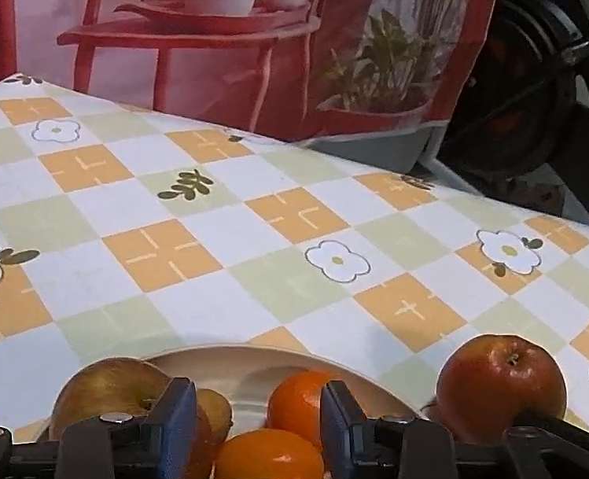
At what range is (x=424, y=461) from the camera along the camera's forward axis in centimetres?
8.9

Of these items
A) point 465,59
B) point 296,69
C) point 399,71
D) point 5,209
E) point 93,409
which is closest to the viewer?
point 93,409

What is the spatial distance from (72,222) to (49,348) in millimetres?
107

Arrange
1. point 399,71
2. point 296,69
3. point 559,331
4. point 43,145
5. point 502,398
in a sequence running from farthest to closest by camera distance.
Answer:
1. point 399,71
2. point 296,69
3. point 43,145
4. point 559,331
5. point 502,398

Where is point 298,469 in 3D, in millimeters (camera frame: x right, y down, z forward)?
(2, 89, 218)

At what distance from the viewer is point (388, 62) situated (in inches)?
44.91

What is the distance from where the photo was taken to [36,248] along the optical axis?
12.98 inches

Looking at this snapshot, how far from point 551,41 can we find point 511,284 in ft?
3.38

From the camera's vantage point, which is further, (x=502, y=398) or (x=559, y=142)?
(x=559, y=142)

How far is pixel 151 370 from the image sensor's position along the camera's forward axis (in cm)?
21.5

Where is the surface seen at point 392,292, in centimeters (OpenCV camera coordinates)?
(6.3, 3.3, 37.4)

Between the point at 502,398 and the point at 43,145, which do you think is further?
the point at 43,145

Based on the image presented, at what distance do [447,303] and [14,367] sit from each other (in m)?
0.27

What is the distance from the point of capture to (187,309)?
1.056ft

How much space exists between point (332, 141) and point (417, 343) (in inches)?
34.61

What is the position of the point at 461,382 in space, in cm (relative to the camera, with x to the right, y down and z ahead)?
(8.1, 6.8, 27.1)

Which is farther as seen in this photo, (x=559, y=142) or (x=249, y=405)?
(x=559, y=142)

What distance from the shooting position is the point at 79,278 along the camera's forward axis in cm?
32.0

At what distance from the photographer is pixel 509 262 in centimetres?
43.5

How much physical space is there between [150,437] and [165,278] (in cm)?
23.7

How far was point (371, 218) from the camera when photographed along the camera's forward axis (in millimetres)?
439

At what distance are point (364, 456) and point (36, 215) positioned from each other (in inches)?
12.20

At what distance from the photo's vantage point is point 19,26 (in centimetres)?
64.5
